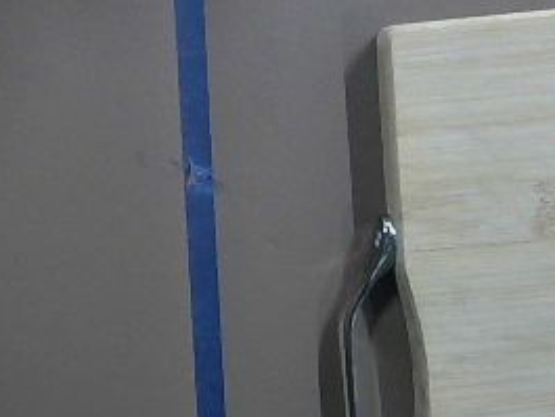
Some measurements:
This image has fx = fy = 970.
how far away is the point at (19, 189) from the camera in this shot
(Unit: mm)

319 mm

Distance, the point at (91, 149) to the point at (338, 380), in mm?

115 mm

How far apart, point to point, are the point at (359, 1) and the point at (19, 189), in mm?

128 mm

